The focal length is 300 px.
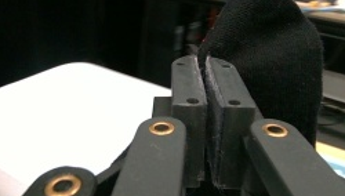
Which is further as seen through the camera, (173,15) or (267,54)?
(173,15)

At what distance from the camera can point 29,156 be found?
1.226ft

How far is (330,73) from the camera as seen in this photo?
5.196 ft

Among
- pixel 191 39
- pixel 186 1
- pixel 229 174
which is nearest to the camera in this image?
pixel 229 174

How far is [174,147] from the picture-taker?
0.07m

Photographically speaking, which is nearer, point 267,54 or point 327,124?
point 267,54

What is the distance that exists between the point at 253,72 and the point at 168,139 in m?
0.08

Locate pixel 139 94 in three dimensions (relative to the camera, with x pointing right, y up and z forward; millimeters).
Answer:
(-52, 6, 484)

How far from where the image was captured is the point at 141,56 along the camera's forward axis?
5.334 ft

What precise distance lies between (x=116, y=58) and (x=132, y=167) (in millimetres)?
1682

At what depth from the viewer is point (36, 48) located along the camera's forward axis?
1.47 metres

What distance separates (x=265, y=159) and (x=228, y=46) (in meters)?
0.08

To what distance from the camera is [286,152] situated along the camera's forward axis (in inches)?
2.54

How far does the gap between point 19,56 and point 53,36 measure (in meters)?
0.19

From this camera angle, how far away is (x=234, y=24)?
140mm

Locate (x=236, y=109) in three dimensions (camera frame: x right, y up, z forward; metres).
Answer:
(0.016, -0.003, 0.077)

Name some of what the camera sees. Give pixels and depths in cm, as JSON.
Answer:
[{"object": "sock", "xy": [273, 44], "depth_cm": 13.8}]

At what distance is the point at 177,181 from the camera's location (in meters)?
0.06
